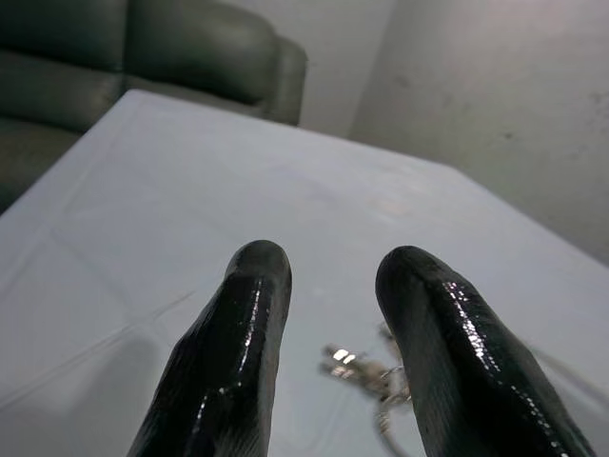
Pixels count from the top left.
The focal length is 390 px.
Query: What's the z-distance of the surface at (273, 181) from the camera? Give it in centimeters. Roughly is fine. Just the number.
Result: 48
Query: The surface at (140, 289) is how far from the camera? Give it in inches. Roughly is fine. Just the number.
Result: 9
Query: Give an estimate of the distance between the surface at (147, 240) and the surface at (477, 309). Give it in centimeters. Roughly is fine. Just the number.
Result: 25
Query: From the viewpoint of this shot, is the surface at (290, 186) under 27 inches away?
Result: Yes.
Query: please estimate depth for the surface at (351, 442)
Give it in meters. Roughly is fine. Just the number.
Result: 0.18
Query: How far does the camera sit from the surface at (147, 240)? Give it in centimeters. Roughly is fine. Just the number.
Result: 28
